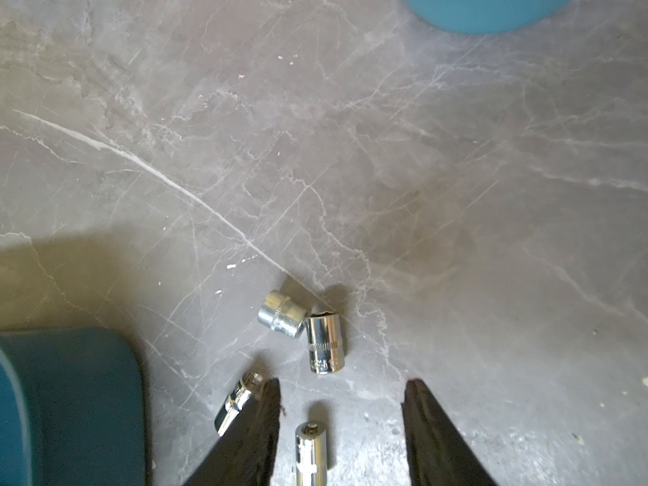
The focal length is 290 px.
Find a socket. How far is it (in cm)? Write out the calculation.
Location: (310, 455)
Endpoints: (296, 453), (327, 453)
Apparent size = 327 - 296 = 31 px
Real size ≈ 1.6 cm
Distance from the camera = focal length × real size / apparent size = 290 × 1.6 / 31 = 15.0 cm
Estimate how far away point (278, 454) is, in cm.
16.2
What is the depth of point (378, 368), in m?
0.149
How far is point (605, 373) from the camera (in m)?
0.122
